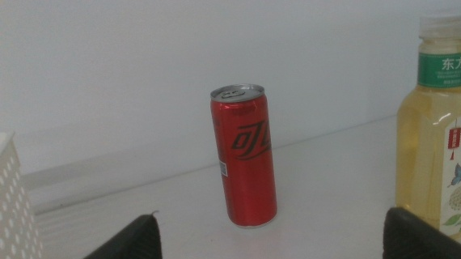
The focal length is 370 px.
Operator: A horizontal scan of the image sees the bottle near (442, 113) before the red can near (238, 104). At which edge, left or right, does the scan finish?
Robot: Left.
Operator: Would a person facing the camera see the red can near (238, 104) to the right of the bottle near (442, 113)?
Robot: Yes.
